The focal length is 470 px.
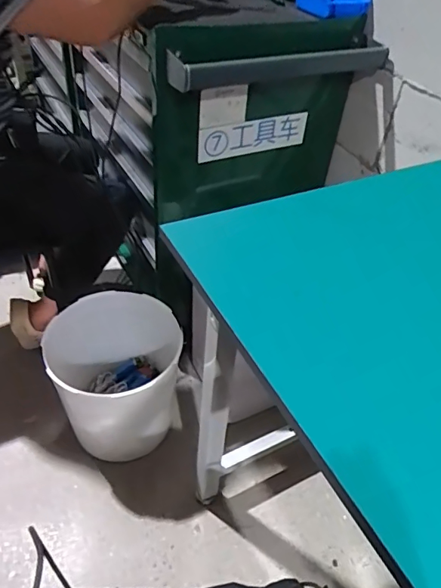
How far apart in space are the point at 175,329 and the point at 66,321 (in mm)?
253

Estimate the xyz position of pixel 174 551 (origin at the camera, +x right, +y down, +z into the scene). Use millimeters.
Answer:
(-98, 554, 1014)

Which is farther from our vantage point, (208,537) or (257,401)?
(257,401)

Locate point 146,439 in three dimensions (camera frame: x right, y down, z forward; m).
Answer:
(-0.174, 0.340, 1.102)

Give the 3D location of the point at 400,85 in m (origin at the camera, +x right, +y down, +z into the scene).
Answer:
(0.353, -0.408, 0.922)

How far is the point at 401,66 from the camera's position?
915 mm

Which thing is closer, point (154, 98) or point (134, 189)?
point (154, 98)

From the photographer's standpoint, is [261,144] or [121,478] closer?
[261,144]

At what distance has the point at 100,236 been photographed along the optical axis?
1273mm

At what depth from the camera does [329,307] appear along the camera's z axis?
2.642 feet

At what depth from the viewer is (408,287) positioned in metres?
0.78

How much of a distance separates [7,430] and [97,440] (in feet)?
1.00

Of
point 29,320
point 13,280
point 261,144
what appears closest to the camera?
point 261,144

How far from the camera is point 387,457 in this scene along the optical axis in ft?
2.72

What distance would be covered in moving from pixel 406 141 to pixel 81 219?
31.06 inches

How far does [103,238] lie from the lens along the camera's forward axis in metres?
1.28

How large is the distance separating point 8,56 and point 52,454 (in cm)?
89.7

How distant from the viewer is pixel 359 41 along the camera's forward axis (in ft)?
3.07

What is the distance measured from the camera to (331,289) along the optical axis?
0.79 m

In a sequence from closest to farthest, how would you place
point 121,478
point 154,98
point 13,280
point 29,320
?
point 154,98 → point 121,478 → point 29,320 → point 13,280

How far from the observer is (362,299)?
2.628ft

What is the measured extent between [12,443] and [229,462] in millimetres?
542

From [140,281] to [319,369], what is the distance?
3.043 feet
